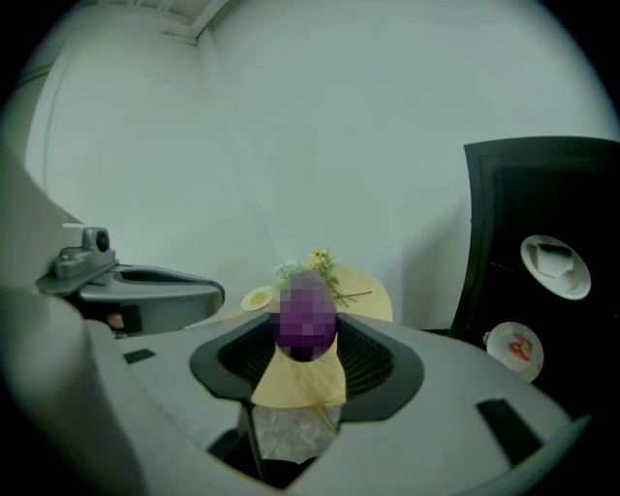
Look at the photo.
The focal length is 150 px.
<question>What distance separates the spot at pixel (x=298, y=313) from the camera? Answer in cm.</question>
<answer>The spot at pixel (x=298, y=313) sits about 10.2 centimeters away.</answer>
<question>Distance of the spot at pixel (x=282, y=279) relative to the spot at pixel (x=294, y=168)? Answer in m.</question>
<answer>roughly 0.525 meters</answer>
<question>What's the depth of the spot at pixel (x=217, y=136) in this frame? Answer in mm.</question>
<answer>Estimated at 700 millimeters.</answer>
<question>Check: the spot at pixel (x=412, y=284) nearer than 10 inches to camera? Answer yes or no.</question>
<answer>No.</answer>
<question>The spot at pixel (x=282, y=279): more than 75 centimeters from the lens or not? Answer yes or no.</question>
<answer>No.</answer>
